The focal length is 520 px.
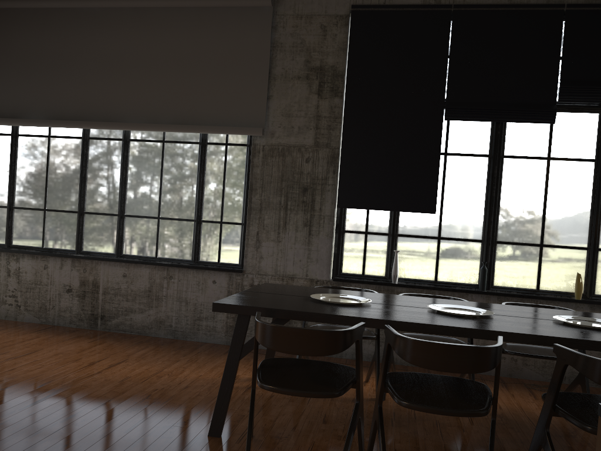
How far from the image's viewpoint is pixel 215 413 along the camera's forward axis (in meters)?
3.90

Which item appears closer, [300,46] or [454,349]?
[454,349]

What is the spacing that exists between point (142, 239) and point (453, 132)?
430 centimetres

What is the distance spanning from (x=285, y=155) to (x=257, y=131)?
0.45 meters

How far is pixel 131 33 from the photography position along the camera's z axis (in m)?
6.93

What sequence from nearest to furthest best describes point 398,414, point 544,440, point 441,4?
point 544,440 < point 398,414 < point 441,4

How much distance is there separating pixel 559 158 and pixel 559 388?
3783 millimetres

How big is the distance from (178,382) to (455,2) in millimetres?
5372

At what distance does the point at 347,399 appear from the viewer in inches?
196

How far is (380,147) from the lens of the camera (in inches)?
254

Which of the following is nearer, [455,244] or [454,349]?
[454,349]

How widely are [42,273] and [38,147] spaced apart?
1789 mm

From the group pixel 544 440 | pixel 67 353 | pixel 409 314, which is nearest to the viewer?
pixel 544 440

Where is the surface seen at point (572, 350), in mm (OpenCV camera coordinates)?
(1622, 647, 3101)

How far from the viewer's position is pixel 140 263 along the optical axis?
6.96m

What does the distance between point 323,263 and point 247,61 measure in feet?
9.08

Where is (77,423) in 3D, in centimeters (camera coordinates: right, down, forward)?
(-169, 138, 396)

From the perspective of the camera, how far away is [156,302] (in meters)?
6.98

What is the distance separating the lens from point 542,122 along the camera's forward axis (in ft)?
20.0

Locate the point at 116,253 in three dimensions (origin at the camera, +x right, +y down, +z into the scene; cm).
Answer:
(-253, 16, 715)

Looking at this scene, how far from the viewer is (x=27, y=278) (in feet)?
24.0

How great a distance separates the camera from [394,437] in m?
4.12

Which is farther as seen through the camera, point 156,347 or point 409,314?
point 156,347
